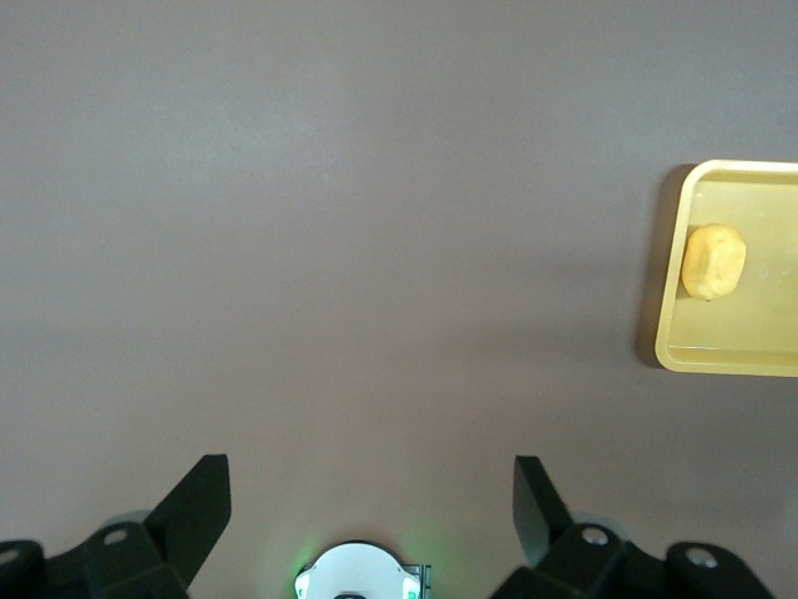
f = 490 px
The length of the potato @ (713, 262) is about 9.0 cm.
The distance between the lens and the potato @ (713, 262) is 55.8 cm.
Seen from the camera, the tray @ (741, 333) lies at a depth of 61.0 cm.
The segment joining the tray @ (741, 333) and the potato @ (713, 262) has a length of 12.2 cm.
